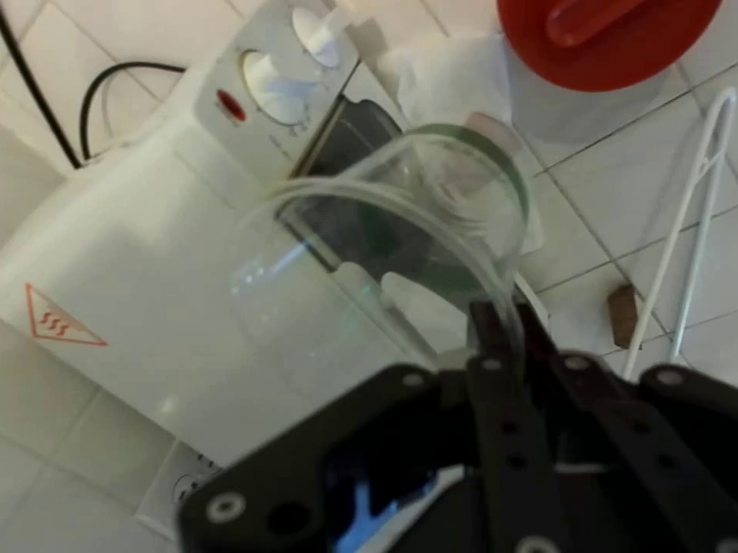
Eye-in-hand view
- Compute the depth of the surface at (287,426) in camera coordinates.
[A] 9.3 in
[B] 24.5 in
[C] 39.7 in
[D] 15.1 in
- D
- Which is at a greater distance from the camera, the surface at (552,144) or the surface at (318,153)?
[A] the surface at (552,144)
[B] the surface at (318,153)
- A
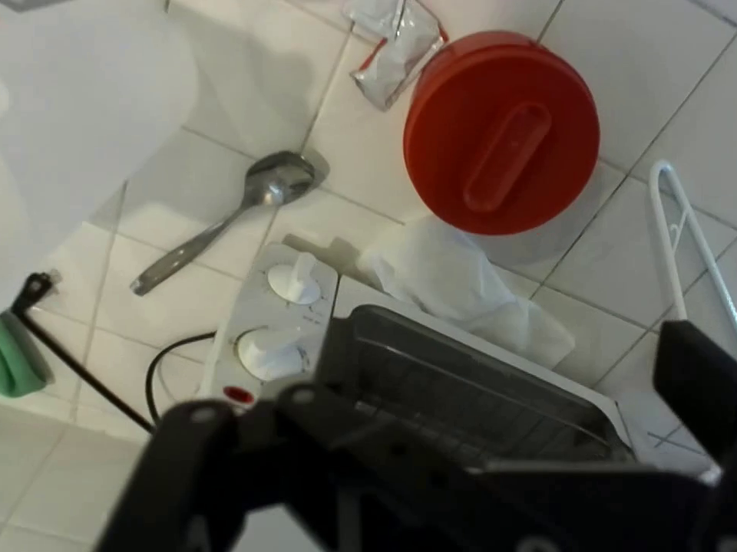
- Compute the depth of the surface at (126,448) in camera coordinates.
[A] 24.2 in
[B] 35.7 in
- A
- Which is at a greater distance from the camera, the surface at (484,347) or the surface at (115,75)?
[A] the surface at (484,347)
[B] the surface at (115,75)
- A
